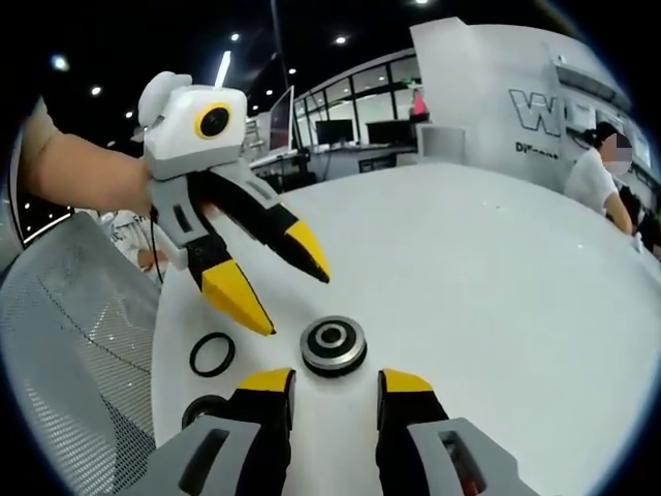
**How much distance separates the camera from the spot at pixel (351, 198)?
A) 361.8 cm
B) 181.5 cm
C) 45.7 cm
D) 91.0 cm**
C)

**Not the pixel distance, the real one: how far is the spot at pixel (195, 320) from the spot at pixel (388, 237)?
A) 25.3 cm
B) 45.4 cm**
A)

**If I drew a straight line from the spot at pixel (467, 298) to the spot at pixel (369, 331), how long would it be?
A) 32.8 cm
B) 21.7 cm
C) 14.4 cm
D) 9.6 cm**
D)

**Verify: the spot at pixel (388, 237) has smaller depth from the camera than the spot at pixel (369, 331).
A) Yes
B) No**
B)

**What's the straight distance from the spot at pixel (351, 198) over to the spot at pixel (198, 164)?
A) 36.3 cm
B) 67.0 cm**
A)

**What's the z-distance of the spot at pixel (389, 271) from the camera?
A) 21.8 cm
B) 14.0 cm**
A)

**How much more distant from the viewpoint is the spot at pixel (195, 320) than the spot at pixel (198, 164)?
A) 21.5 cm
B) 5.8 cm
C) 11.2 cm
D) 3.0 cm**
B)

